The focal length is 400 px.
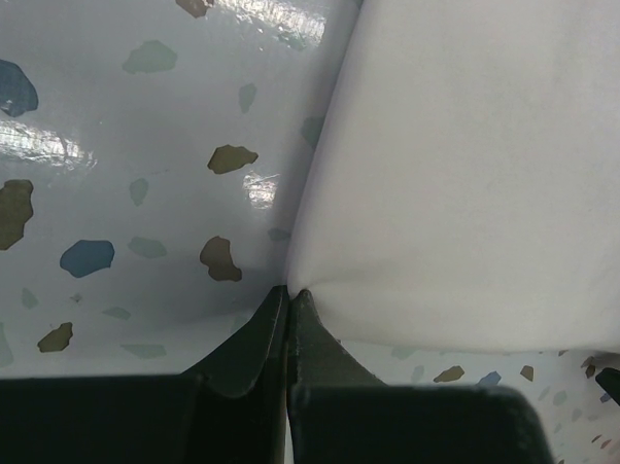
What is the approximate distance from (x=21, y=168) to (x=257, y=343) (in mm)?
80

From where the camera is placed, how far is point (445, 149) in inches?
5.74

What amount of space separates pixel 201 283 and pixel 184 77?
6.8cm

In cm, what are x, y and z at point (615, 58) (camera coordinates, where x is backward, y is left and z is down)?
(-15.5, -12.0, -6.8)

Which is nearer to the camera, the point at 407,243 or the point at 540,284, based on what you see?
the point at 407,243

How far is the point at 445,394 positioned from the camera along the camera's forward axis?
0.03 m

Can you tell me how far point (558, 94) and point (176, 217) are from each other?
0.15 meters

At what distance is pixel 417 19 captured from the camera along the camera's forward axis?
0.12 metres

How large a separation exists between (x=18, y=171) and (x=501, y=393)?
4.90 inches

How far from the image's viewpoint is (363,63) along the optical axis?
0.12 meters

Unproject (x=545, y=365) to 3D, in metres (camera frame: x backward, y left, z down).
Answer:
(-0.240, -0.143, 0.081)

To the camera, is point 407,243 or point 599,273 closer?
point 407,243

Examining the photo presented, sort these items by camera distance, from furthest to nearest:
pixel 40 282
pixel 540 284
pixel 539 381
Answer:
pixel 539 381 > pixel 540 284 > pixel 40 282

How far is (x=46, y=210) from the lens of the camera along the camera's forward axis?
11.4 cm

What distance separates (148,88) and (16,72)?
0.100 feet

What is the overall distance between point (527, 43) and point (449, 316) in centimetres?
11.2

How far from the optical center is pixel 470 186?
15.6cm

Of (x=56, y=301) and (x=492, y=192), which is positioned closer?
(x=56, y=301)

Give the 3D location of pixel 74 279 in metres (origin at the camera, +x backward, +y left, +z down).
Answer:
(-0.125, 0.074, 0.015)

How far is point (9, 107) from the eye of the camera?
0.333ft

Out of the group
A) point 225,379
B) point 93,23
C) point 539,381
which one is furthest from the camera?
point 539,381

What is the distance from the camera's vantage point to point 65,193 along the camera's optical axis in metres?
0.11

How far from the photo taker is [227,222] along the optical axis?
134 millimetres
